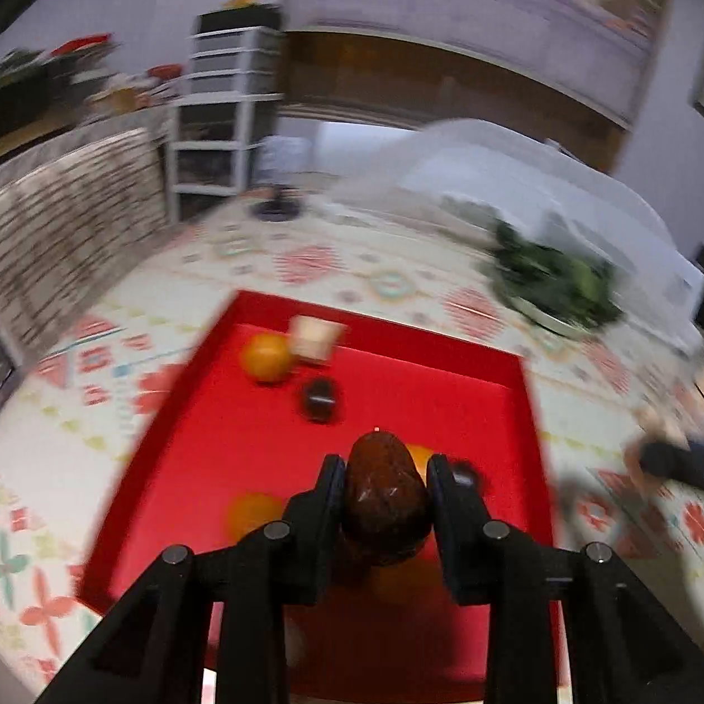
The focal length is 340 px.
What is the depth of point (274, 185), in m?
0.388
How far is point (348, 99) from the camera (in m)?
1.177
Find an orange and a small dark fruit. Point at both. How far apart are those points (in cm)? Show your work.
Orange: pixel (266, 356), depth ≈ 20.7 cm
Small dark fruit: pixel (321, 399), depth ≈ 20.4 cm
Gap across the image ≈ 4.5 cm
Depth gap = 20.7 - 20.4 = 0.3 cm
Distance = √(gap across the image² + depth gap²) = √(4.5² + 0.3²) = 4.5 cm
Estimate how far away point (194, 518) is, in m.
0.153
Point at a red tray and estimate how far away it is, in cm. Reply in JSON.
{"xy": [445, 381], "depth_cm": 26.8}
